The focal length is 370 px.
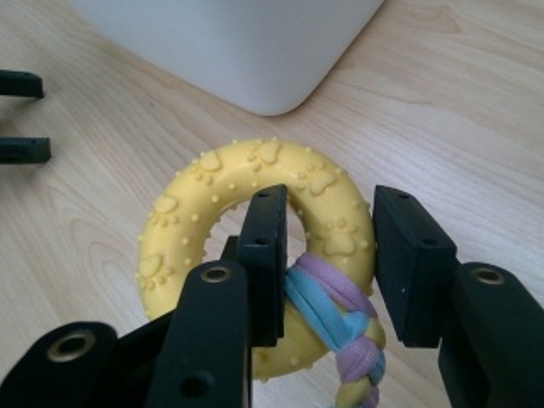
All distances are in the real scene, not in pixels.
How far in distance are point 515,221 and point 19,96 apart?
1.365ft

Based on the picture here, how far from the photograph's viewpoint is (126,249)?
0.875 feet

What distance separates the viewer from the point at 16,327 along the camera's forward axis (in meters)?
0.272

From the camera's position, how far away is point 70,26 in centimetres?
40.4

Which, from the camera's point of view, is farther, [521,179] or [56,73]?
[56,73]

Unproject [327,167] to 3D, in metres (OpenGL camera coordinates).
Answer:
(0.016, 0.010, -0.103)

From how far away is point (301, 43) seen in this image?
0.220 meters

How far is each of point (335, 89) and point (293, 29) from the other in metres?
0.066

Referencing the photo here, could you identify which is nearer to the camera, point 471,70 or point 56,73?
point 471,70

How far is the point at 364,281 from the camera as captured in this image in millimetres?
92

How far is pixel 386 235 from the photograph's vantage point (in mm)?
89

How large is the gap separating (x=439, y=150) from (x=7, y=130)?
38.1 cm

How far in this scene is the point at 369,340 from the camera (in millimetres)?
82

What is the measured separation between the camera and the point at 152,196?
0.278 meters

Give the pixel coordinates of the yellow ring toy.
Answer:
(250, 191)

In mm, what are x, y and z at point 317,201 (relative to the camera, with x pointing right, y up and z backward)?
(12, 1, -99)

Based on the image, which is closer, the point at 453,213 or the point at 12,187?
the point at 453,213

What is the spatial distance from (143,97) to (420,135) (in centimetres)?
23.0
